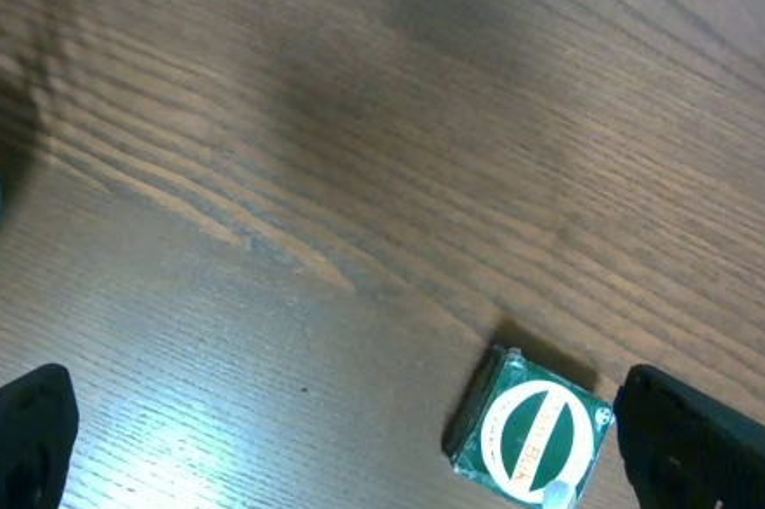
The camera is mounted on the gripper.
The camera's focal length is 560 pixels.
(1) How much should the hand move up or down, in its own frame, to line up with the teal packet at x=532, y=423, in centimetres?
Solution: 14.2 centimetres down
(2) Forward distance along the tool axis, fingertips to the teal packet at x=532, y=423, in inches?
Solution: 4.8 inches
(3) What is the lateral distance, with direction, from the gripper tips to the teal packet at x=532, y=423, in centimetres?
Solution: 9.1 centimetres right
